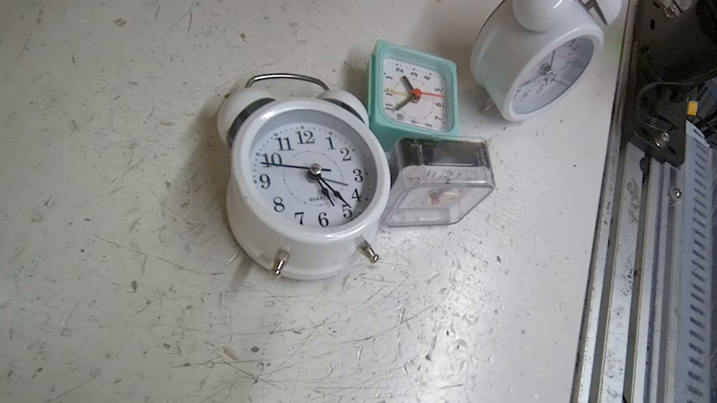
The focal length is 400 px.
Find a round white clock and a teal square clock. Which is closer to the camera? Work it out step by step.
Round white clock: pixel (308, 190), depth ≈ 20.9 cm
Teal square clock: pixel (413, 82), depth ≈ 27.1 cm
Comparison: 20.9 < 27.1
Answer: round white clock
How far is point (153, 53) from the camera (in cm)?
23.6
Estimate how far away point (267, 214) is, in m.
0.188
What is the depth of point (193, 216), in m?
0.220
